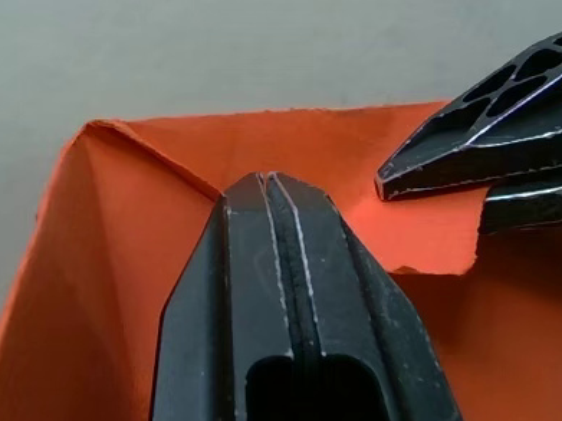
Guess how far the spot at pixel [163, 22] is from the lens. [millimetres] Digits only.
129
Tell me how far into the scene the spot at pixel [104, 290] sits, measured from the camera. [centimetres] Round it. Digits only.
9
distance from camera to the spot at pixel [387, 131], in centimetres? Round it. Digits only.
13
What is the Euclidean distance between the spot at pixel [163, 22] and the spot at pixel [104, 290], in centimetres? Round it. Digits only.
7
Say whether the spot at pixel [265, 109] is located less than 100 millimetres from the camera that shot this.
No
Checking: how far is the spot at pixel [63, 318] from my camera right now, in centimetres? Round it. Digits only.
7
